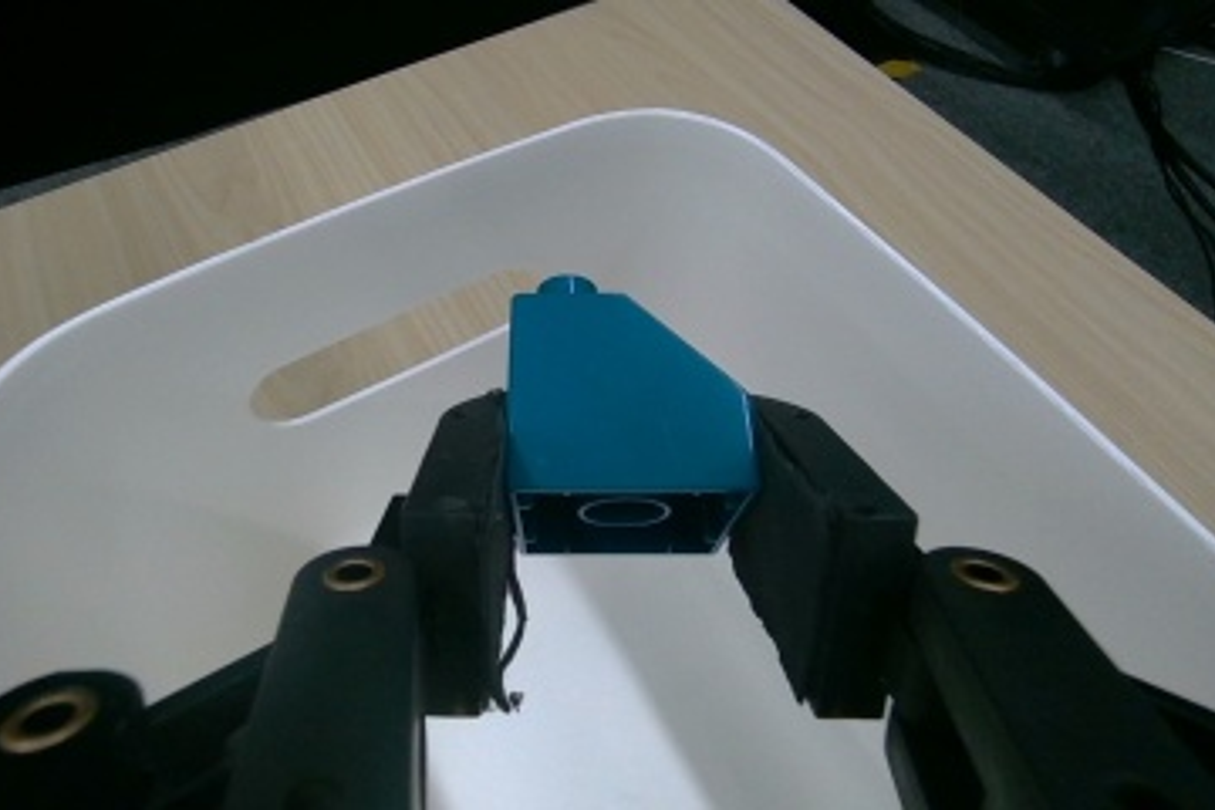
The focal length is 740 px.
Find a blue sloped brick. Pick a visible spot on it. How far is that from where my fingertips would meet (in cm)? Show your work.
Where the fingertips would meet: at (616, 447), depth ≈ 11.2 cm
Blue sloped brick: at (619, 426), depth ≈ 9.1 cm
Ahead = object depth - fingertip depth = 9.1 - 11.2 = -2.1 cm
Right of the fingertips ≈ -0.1 cm
Down from the fingertips ≈ -0.4 cm
Distance = √(ahead² + right² + down²) = √((-2.1)² + (-0.1)² + (-0.4)²) = 2.1 cm
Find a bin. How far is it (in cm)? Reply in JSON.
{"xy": [99, 491], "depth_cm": 16.0}
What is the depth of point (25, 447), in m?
0.14
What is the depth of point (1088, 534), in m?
0.14
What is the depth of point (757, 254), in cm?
18.5
